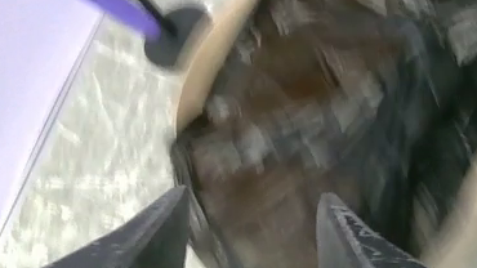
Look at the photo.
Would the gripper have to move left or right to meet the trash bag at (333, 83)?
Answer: right
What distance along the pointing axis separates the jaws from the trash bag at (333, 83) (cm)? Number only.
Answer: 15.0
